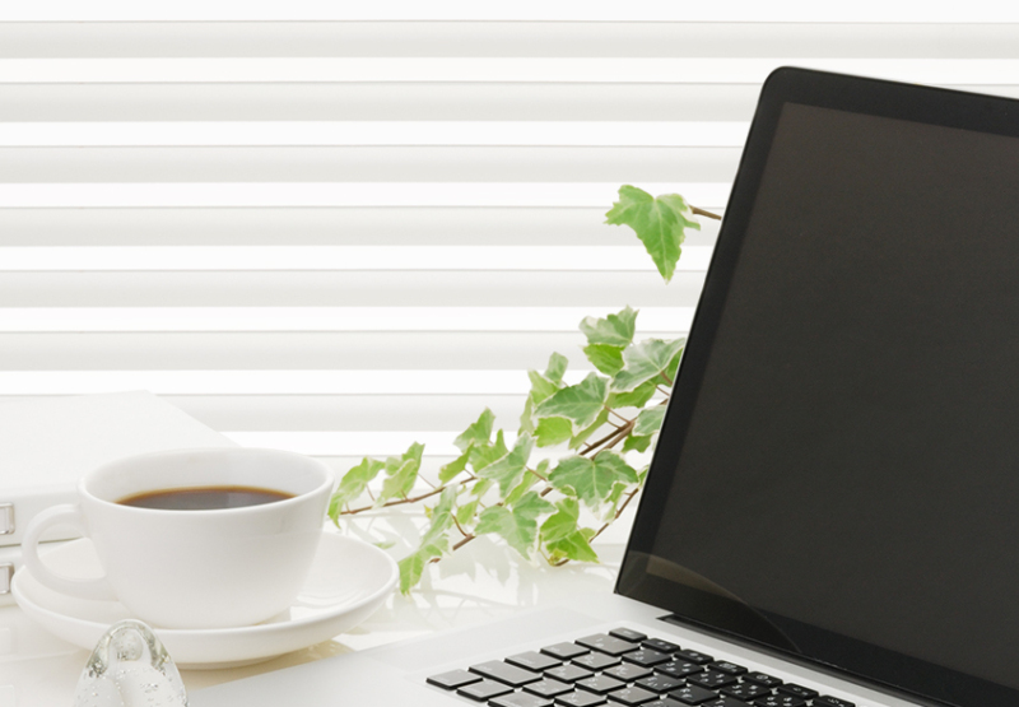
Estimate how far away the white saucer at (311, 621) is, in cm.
124.0
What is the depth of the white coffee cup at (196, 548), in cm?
121.1
